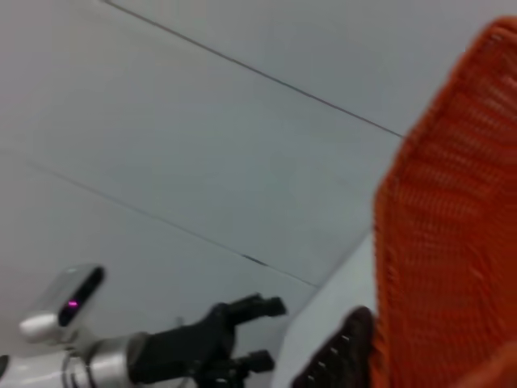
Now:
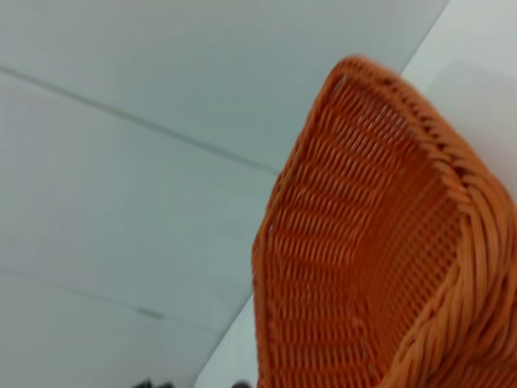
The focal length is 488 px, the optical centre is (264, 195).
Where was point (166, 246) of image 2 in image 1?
[277, 196]
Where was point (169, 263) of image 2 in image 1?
[277, 212]
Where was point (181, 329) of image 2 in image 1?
[281, 276]
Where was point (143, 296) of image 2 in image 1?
[250, 241]
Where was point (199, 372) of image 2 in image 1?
[294, 320]
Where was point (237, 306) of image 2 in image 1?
[337, 261]
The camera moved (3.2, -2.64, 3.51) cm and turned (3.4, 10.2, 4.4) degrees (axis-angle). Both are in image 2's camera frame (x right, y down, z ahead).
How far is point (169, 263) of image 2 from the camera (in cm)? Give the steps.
Match in image 1: (277, 212)
Lens distortion: small
With the camera's turn undone = (277, 212) rotated by (-3.4, -10.2, -4.4) degrees = (192, 244)
Parallax in x = 192 − 169 = 23 px
Pixels from centre = 192 − 264 = -72 px
Depth = (focal length × move right − pixels from centre × move ahead) / parallax = (488 × 3.2 − (-72) × 3.51) / 23 = (1561.6 − (-252.72)) / 23 = 1814.32 / 23 = 78.9 cm
